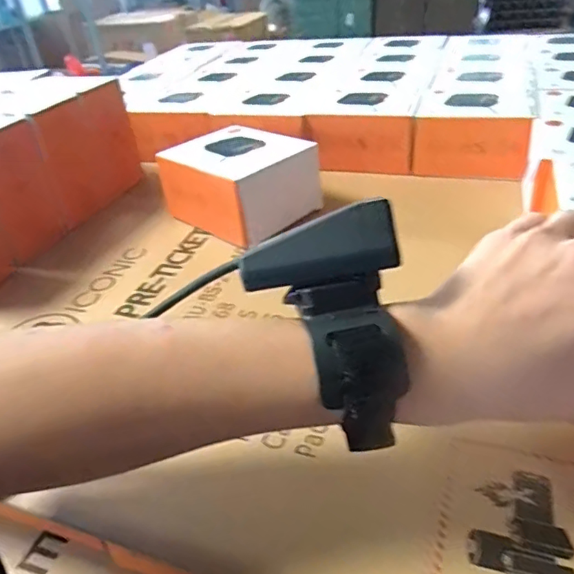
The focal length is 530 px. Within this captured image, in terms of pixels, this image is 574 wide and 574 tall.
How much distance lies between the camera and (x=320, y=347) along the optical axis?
0.208 metres

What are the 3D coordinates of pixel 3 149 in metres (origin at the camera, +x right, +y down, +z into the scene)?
(-0.232, -0.113, 0.432)

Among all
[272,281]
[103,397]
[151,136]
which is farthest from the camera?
[151,136]

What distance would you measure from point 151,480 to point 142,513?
0.71 inches

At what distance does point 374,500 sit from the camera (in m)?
0.258

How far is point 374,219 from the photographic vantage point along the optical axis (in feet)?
0.737

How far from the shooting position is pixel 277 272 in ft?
0.750

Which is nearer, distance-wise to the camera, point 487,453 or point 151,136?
point 487,453

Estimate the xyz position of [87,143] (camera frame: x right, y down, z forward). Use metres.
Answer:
(-0.195, -0.141, 0.517)

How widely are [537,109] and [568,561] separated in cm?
41.8

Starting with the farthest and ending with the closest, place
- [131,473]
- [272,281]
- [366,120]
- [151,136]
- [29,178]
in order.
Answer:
[151,136] → [366,120] → [29,178] → [131,473] → [272,281]

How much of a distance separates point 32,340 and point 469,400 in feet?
0.577

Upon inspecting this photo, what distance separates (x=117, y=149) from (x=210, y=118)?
0.346ft

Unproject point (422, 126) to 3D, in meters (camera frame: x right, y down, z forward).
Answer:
(0.133, -0.158, 0.519)

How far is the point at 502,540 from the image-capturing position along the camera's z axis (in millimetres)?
236

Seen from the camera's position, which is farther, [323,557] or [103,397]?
[323,557]

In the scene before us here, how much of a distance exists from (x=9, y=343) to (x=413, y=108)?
0.451m

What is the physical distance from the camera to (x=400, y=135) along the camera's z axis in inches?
20.78

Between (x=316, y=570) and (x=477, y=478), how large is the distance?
0.297 ft

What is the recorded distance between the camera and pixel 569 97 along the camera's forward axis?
52.4 cm

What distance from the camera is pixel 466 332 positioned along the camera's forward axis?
0.717 feet

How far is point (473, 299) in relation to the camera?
22.5cm

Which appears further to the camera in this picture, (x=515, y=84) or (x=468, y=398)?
(x=515, y=84)
